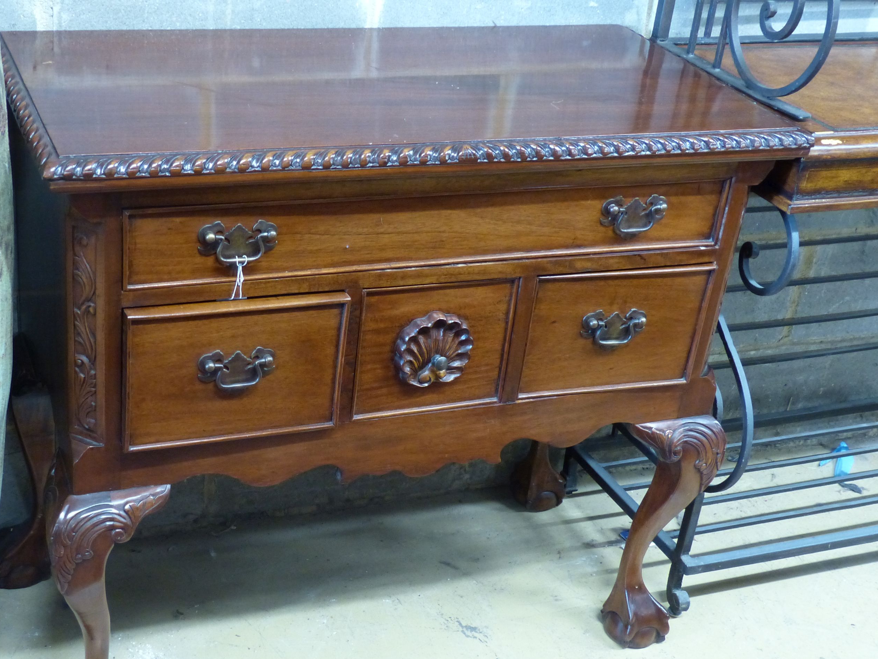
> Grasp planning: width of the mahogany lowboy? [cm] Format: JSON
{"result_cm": 97}
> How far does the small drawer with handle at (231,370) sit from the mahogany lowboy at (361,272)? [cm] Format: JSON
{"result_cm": 19}
